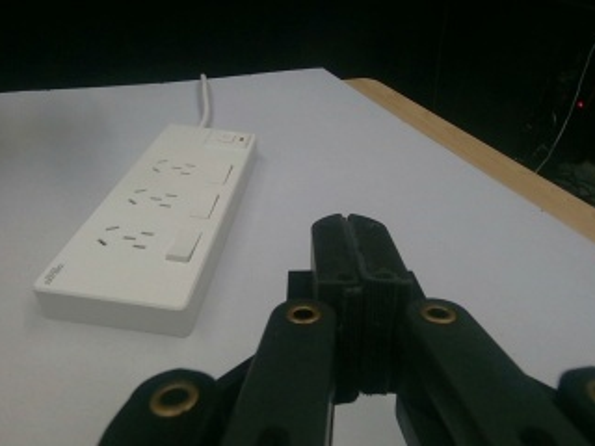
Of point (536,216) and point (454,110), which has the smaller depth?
point (536,216)
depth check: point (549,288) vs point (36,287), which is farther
point (549,288)
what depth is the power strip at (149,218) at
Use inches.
10.9 inches
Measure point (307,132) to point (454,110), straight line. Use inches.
50.9 inches
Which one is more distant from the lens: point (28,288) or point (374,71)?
point (374,71)
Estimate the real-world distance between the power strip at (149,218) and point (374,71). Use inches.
50.4 inches
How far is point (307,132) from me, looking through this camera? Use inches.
18.0 inches
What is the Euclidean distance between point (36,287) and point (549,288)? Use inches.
13.3 inches
